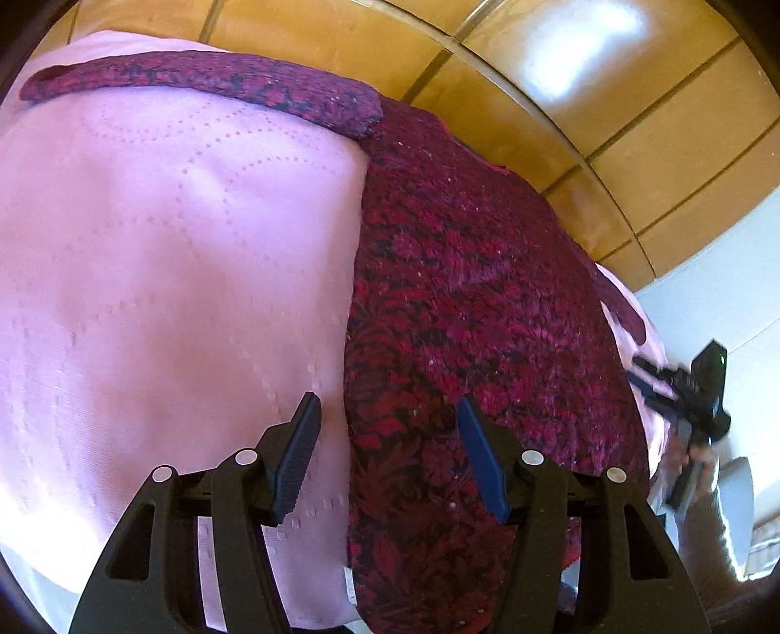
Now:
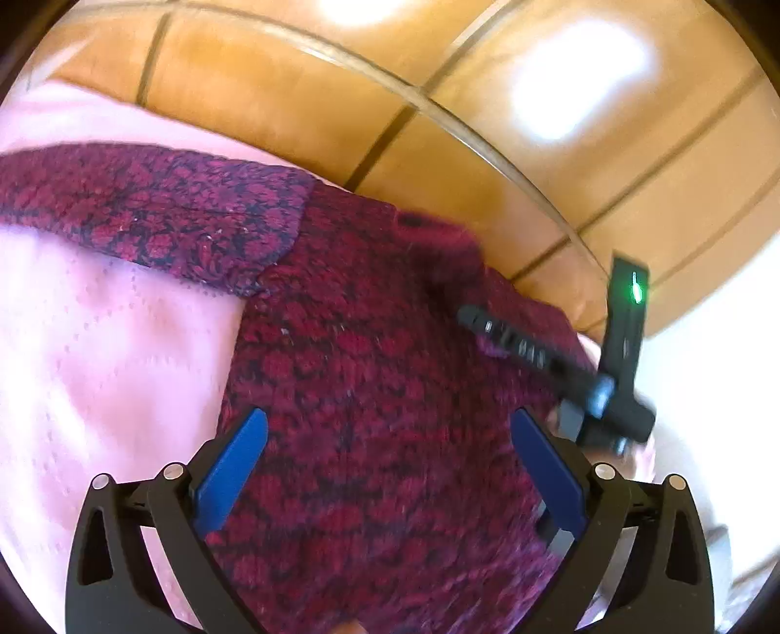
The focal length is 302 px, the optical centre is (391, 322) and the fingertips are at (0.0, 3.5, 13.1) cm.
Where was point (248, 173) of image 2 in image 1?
[333, 77]
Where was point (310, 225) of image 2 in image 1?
[389, 111]
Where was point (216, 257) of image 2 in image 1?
[341, 109]
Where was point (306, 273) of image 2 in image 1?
[399, 133]
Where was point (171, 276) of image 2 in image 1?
[301, 119]
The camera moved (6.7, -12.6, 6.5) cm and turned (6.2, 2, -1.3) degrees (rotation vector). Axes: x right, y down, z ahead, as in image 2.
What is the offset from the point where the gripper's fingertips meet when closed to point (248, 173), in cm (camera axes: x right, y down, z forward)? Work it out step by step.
Same point in image 1: (333, 77)
Lens distortion: too large to triangulate
Depth: about 23.8 cm
Right of the camera: about -13.6 cm
Down from the camera: about -14.1 cm
Offset = (right, down, depth) - fingertips = (-13.6, -14.1, 23.8) - (0.0, 3.5, 13.1) = (-13.6, -17.6, 10.7) cm
Would the fingertips close on that exact spot? no
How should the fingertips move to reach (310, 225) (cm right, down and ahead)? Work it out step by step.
Same point in image 1: (389, 111)
Lens distortion: too large to triangulate
Depth: about 25.2 cm
Right of the camera: about -7.2 cm
Down from the camera: about -8.6 cm
Offset = (right, down, depth) - fingertips = (-7.2, -8.6, 25.2) - (0.0, 3.5, 13.1) = (-7.2, -12.1, 12.1) cm
Would the fingertips close on that exact spot? no
